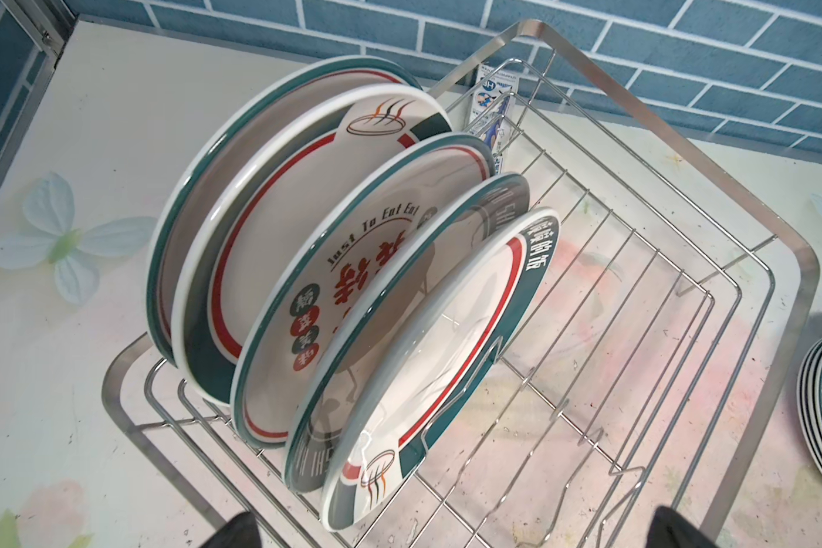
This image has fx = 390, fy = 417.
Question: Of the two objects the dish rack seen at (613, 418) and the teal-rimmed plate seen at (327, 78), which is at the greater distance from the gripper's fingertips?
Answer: the dish rack

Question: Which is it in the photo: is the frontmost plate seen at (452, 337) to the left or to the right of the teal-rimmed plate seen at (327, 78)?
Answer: right

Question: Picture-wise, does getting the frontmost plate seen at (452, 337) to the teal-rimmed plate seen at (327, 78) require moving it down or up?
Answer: up

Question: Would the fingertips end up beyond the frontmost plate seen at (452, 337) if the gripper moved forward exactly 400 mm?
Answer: yep

